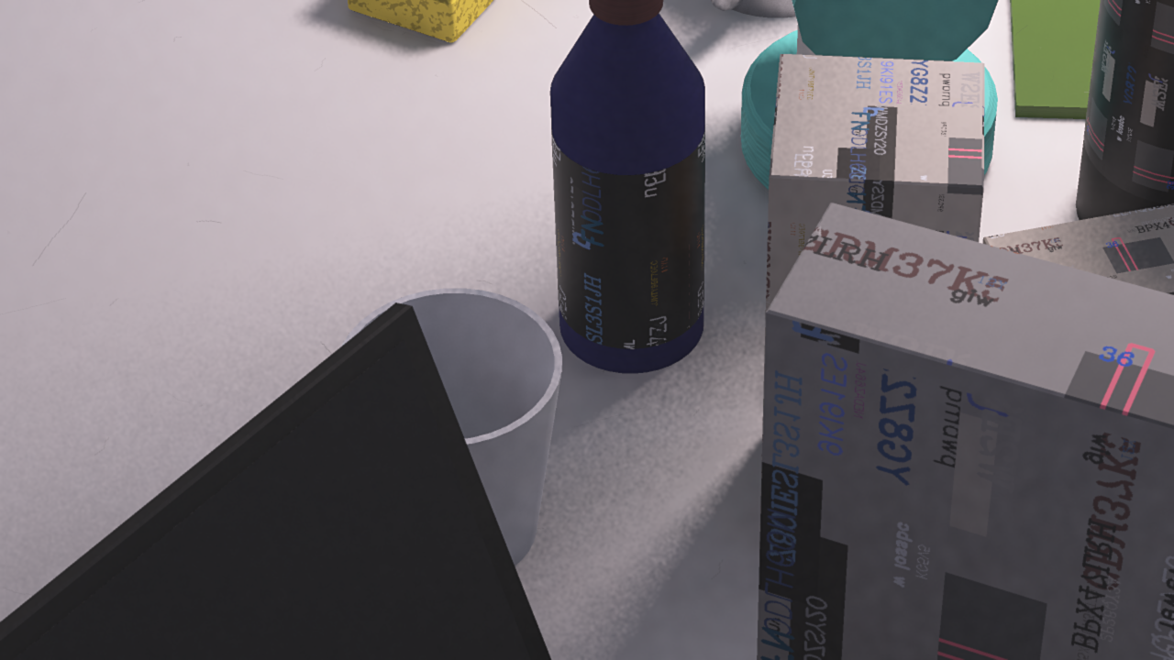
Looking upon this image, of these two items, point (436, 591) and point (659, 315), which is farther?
point (659, 315)

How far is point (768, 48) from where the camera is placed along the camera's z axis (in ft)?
4.517

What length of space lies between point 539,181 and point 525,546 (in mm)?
238

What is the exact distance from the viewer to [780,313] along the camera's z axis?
867 mm

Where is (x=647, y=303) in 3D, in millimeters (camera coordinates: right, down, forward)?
(26, -11, 1238)

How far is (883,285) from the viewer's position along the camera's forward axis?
87.4 centimetres

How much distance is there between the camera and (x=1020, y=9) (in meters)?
1.437

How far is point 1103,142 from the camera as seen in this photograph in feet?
4.210

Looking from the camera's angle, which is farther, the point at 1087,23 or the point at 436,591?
the point at 1087,23

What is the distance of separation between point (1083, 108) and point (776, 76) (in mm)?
150

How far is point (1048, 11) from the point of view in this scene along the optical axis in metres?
1.435

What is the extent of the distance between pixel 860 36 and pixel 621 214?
14.6 centimetres

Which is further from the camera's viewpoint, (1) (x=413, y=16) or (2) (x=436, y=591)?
(1) (x=413, y=16)

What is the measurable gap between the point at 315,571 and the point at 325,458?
0.126 feet

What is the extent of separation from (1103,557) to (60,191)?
648 millimetres

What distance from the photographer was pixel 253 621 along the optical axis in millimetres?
955

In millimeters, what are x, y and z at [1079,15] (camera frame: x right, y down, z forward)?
(243, -156, 1432)

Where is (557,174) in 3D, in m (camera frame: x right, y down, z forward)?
(-0.012, -0.065, 1.215)

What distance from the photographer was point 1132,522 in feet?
2.823

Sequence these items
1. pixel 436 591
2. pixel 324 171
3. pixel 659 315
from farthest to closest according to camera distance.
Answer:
pixel 324 171, pixel 659 315, pixel 436 591

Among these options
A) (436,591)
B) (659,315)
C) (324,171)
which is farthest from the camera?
(324,171)

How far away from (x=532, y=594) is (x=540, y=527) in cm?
3.7

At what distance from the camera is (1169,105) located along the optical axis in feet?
4.075
